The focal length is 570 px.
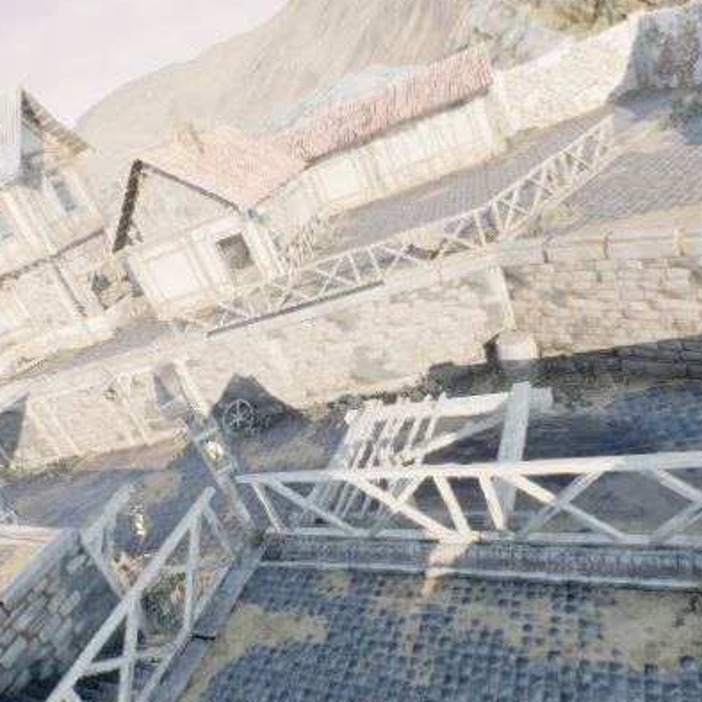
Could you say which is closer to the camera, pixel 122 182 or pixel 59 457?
pixel 59 457

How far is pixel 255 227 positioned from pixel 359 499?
10.6m

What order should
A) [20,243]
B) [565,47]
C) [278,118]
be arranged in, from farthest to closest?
[278,118] > [565,47] > [20,243]

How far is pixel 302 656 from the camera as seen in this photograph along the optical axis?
241 inches

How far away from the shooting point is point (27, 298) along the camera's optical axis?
2311 centimetres

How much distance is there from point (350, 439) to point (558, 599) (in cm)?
478

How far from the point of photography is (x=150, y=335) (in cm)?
2081

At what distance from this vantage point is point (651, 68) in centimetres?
2583

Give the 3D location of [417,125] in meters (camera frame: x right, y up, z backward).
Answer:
(2.87, 10.16, -25.88)

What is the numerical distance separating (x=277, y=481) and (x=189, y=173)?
14460 millimetres

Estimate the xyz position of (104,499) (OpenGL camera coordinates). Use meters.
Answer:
(-8.05, -4.81, -17.87)

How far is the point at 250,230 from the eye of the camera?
19.8 metres

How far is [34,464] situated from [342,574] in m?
20.0

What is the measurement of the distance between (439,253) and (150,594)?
11.1 metres

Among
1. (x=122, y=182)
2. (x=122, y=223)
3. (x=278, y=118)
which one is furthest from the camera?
(x=122, y=182)

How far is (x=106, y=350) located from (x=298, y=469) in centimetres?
1056

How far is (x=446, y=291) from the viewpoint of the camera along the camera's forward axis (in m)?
15.9

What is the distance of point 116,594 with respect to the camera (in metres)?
11.0

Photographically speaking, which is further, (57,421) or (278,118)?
(278,118)

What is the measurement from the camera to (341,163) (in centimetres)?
2724

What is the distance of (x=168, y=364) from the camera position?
6.73m

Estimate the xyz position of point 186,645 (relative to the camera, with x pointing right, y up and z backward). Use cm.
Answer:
(-202, -355, -677)

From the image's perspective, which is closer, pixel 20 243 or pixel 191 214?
pixel 191 214
